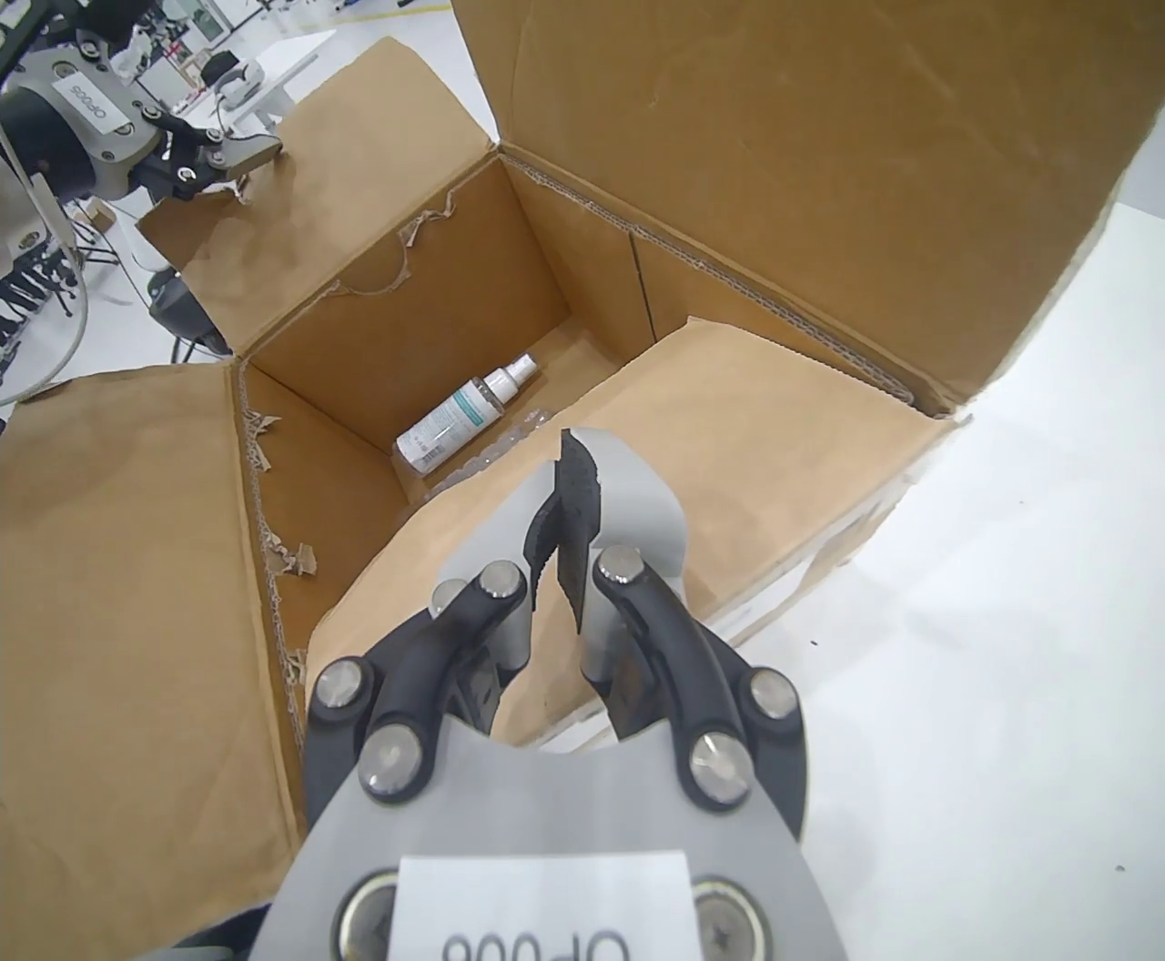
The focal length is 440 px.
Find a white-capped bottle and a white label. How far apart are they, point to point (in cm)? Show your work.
White-capped bottle: at (475, 405), depth: about 35.5 cm
White label: at (604, 905), depth: about 4.3 cm
Difference across the image: about 12.0 cm
Depth difference = 35.5 - 4.3 = 31.2 cm
Distance = sqrt(difference across the image^2 + depth difference^2) = sqrt(12.0^2 + 31.2^2) = 33.4 cm
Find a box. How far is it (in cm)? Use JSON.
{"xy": [867, 195], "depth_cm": 10.4}
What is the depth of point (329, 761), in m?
0.060
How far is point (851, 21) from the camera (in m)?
0.084
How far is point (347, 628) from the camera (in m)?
0.181
